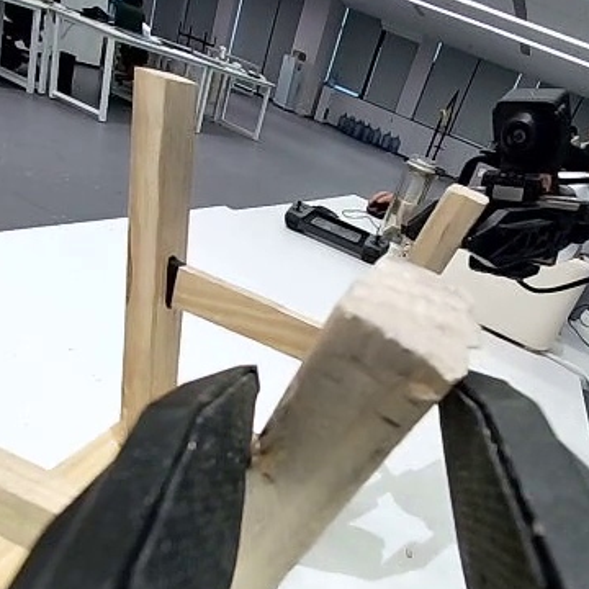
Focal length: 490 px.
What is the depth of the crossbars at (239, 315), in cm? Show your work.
Physical size ≈ 1.9 cm
Edges: (233, 331), (249, 292)
Size in the image = √((249 − 233)² + (331 − 292)²) = 42 px
Depth = focal length × physical size / size in the image = 490 × 1.9 / 42 = 22.2 cm
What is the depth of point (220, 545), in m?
0.08
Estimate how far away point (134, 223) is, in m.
0.19
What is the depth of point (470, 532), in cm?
8.1
